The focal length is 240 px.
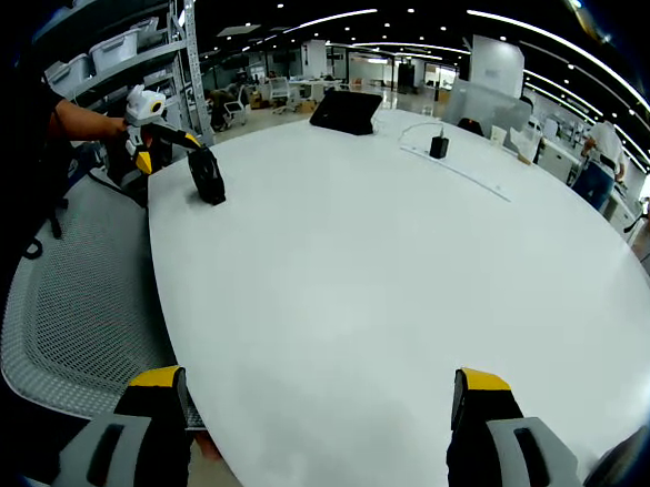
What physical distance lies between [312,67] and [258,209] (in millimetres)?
5858

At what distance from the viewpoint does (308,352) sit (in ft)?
0.615

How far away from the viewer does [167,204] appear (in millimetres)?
379

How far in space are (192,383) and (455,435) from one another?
0.201 m

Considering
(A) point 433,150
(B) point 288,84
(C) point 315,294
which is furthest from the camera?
(B) point 288,84

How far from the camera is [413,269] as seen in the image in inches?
9.94

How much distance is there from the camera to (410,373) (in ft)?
0.552

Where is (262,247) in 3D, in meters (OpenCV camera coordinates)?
(-0.076, 0.005, 0.282)

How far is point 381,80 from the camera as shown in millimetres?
4510

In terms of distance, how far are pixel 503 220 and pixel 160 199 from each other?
66.0cm

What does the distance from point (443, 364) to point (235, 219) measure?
12.58 inches

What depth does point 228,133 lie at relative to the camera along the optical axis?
3.177m

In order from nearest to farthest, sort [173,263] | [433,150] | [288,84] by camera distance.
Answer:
[173,263]
[433,150]
[288,84]

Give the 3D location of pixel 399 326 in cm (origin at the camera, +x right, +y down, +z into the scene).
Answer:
(7.0, 7.7, 20.2)

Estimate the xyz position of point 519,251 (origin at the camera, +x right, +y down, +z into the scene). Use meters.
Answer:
(0.296, 0.007, 0.269)

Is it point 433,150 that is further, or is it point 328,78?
point 328,78

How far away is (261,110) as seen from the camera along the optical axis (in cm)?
408.1

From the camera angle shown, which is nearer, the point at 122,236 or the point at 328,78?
the point at 122,236

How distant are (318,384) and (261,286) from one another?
0.117m

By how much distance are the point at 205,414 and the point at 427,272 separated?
0.868 ft

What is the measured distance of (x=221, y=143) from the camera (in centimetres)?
62.5

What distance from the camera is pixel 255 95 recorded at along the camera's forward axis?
4014 millimetres
